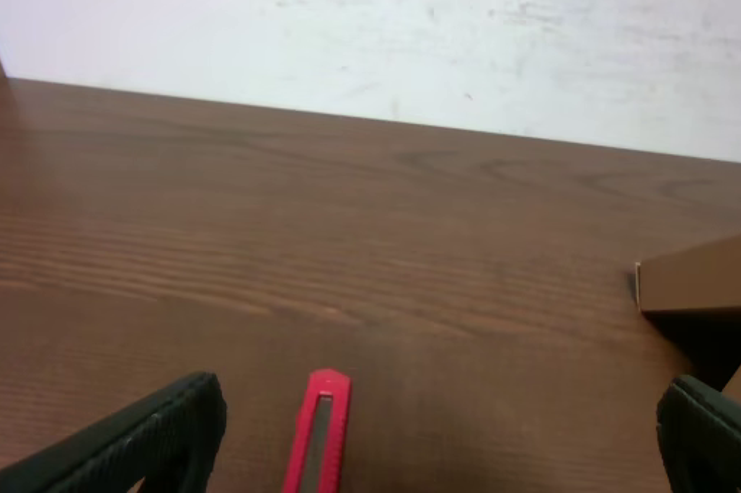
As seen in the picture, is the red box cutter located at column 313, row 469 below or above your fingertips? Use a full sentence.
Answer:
In the picture, the red box cutter located at column 313, row 469 is below the fingertips.
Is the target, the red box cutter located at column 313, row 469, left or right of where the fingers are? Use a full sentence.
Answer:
The side of the gripper that the red box cutter located at column 313, row 469 is on is the left.
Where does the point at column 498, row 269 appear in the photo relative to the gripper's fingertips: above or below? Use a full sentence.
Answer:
The point at column 498, row 269 appears above the gripper's fingertips in the photo.
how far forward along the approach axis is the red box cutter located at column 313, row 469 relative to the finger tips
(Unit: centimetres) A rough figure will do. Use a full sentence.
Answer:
The gripper's remaining advance to be level with the red box cutter located at column 313, row 469 is 8 centimetres.
